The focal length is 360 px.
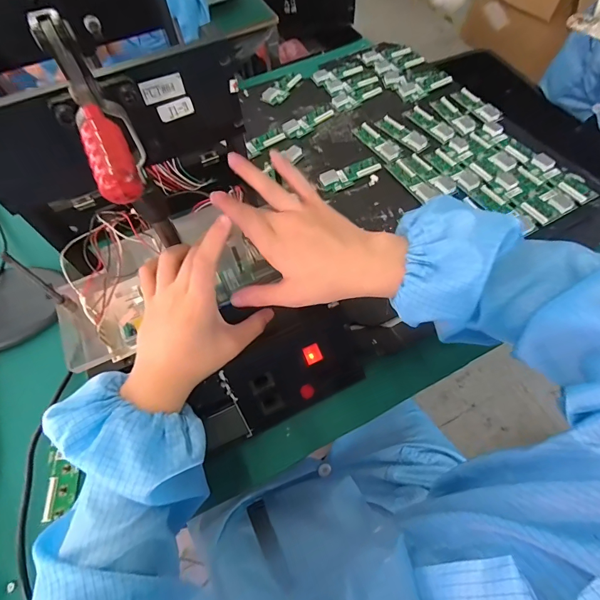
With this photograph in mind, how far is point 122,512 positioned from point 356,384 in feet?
0.85

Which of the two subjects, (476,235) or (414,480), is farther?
(414,480)

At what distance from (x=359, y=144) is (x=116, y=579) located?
2.010 feet

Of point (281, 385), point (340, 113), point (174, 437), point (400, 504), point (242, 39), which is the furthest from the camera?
point (242, 39)

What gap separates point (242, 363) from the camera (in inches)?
14.39

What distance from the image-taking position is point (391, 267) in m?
0.29

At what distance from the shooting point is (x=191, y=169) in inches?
20.06

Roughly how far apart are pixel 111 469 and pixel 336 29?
6.507 ft

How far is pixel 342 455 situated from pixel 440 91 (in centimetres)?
65.6

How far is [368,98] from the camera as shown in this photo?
25.79 inches

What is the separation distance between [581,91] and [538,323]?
83.6 centimetres

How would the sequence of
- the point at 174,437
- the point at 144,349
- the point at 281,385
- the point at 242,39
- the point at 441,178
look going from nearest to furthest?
the point at 174,437
the point at 144,349
the point at 281,385
the point at 441,178
the point at 242,39

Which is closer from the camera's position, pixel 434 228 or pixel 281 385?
pixel 434 228

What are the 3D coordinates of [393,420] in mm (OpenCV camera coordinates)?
(159, 205, 608)

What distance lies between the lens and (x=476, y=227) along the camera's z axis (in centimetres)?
25.3

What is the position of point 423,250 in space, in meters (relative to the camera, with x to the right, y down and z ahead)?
(0.095, -0.038, 0.275)

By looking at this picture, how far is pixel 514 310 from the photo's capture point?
0.937ft

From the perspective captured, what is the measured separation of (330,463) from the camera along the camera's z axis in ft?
1.86

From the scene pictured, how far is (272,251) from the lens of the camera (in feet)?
0.99

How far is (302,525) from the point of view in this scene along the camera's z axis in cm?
49.3

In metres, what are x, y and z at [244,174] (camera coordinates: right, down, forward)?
(-0.048, -0.108, 0.309)

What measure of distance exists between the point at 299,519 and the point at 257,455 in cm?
18.4
